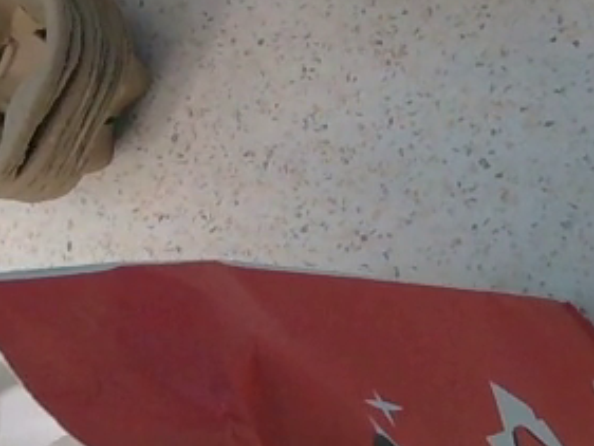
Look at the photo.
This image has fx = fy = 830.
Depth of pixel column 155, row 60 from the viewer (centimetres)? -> It's roughly 41.7 centimetres from the lens.
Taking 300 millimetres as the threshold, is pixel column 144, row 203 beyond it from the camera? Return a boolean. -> true
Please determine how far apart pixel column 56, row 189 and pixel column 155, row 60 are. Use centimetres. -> Estimated: 8.6 centimetres.
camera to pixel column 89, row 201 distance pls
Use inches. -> About 16.9 inches.
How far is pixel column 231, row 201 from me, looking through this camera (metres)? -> Approximately 0.388 metres.
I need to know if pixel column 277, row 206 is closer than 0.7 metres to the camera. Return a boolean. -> true
